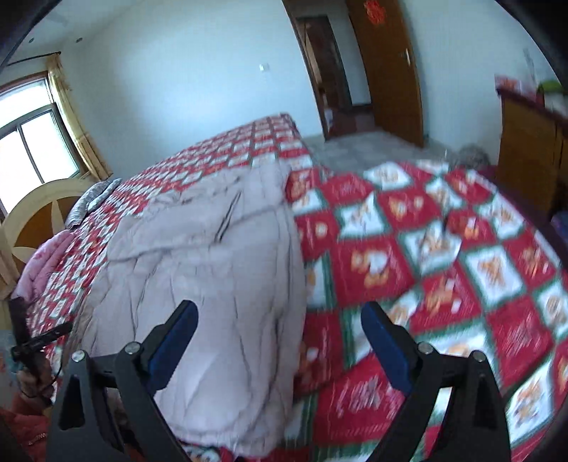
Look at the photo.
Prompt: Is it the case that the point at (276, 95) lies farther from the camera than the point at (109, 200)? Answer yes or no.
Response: yes

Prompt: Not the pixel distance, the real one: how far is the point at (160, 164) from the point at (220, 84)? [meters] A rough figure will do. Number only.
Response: 1.2

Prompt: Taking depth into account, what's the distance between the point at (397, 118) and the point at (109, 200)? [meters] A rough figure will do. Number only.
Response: 2.7

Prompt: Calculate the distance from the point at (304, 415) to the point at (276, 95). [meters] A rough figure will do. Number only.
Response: 2.5

